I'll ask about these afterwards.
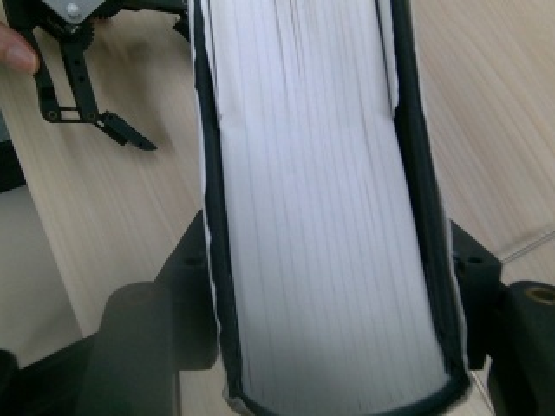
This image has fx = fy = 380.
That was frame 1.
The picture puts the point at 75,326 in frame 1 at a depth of 377 mm.
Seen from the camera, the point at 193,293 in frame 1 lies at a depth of 78 mm.
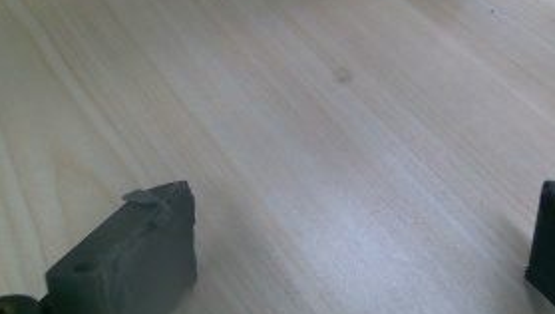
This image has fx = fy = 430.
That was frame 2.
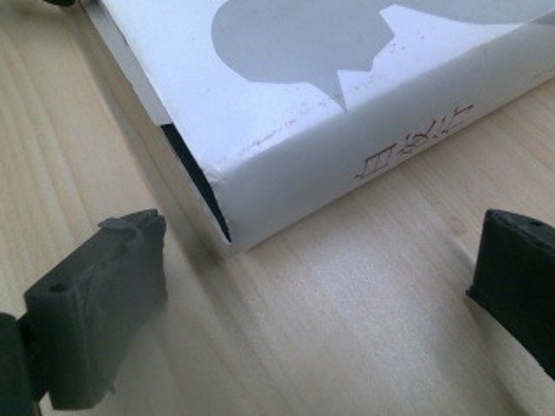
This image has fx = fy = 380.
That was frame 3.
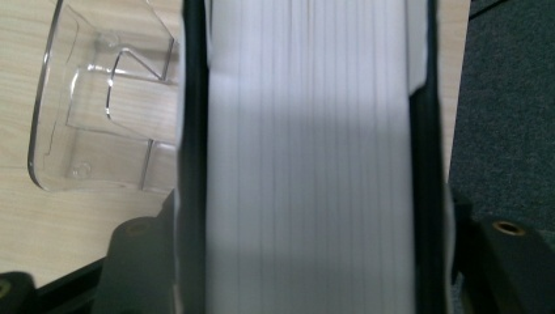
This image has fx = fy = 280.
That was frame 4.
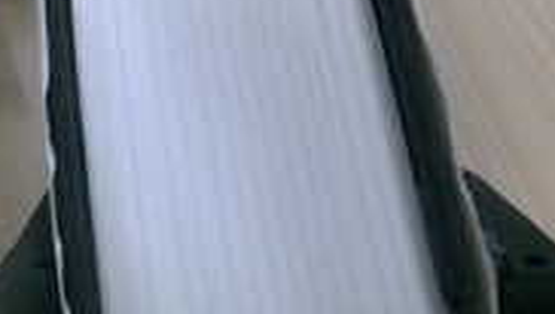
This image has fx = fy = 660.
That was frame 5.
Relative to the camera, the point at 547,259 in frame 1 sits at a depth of 265 mm.
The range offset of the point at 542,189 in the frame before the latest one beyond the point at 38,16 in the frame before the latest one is 640 mm.
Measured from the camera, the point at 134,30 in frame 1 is 308 mm away.
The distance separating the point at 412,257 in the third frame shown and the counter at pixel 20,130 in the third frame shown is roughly 132 mm.
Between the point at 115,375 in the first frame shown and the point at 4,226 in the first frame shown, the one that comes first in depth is the point at 115,375 in the first frame shown.
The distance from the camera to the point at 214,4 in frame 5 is 84 mm.
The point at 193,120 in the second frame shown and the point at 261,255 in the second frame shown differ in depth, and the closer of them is the point at 261,255 in the second frame shown.
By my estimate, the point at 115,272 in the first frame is 272 mm from the camera.
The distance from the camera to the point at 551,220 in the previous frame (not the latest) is 897 mm.
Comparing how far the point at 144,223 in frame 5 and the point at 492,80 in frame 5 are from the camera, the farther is the point at 492,80 in frame 5.
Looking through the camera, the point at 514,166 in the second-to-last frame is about 913 mm away.
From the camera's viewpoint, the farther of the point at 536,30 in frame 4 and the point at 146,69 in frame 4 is the point at 536,30 in frame 4.
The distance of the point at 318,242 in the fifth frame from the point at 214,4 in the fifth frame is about 32 mm.
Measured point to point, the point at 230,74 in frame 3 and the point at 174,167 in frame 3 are 48 mm apart.
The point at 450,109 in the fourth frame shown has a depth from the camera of 260 mm.
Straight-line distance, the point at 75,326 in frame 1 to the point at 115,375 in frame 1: 384 mm.
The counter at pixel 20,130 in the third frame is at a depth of 128 mm.
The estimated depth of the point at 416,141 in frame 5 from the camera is 81 mm.
